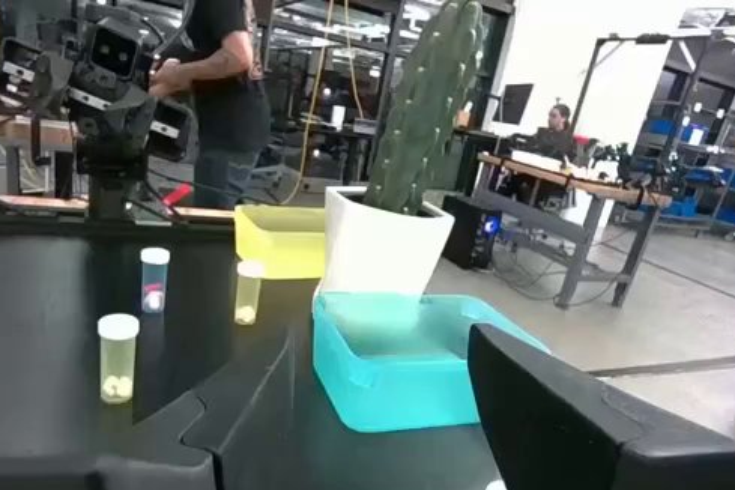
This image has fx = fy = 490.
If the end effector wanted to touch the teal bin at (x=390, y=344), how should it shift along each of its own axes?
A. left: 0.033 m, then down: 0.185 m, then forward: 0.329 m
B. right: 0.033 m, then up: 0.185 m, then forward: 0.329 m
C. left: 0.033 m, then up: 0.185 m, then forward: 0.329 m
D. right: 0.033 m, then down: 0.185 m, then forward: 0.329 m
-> D
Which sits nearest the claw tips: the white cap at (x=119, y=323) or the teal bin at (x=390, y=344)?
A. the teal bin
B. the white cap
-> B
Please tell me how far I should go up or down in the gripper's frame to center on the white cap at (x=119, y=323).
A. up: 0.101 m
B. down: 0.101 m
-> B
